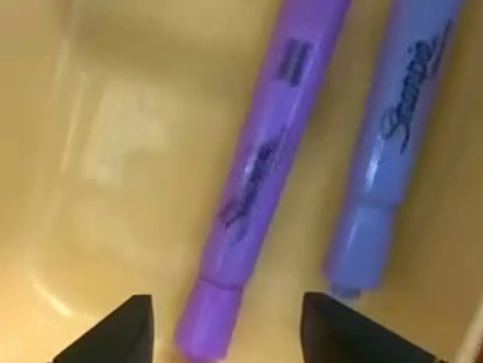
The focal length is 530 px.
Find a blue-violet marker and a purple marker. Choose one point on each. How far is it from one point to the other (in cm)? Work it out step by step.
Blue-violet marker: at (406, 111), depth: about 14.0 cm
Purple marker: at (263, 162), depth: about 15.2 cm
Offset in the image plane: about 3.8 cm
Depth offset = 15.2 - 14.0 = 1.2 cm
Distance = sqrt(offset in the image plane^2 + depth offset^2) = sqrt(3.8^2 + 1.2^2) = 4.0 cm
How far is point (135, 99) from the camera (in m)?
0.164
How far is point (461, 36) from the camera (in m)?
0.146
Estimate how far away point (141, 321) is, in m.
0.092
